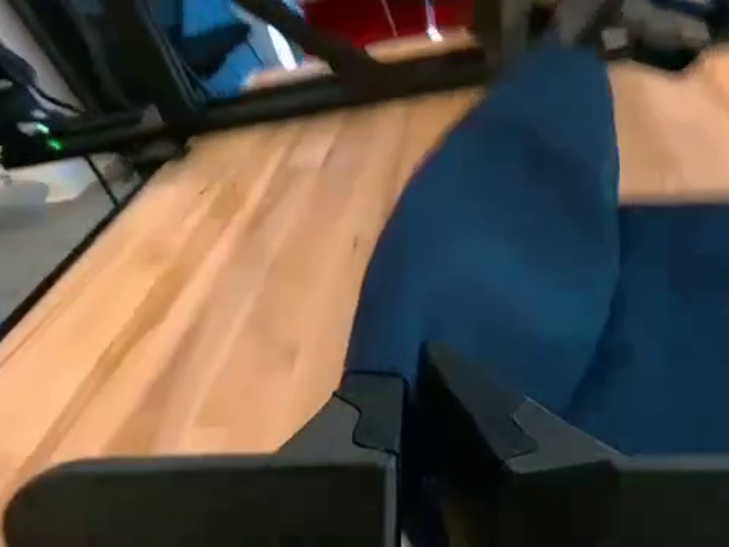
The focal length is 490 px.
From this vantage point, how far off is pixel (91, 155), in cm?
57.2 cm
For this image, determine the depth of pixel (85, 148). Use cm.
56.8 cm
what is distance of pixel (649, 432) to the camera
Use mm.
172 mm
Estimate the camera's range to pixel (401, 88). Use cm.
46.2 cm
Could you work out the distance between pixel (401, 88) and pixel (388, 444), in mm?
448 mm
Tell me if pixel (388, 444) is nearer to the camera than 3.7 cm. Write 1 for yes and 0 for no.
0
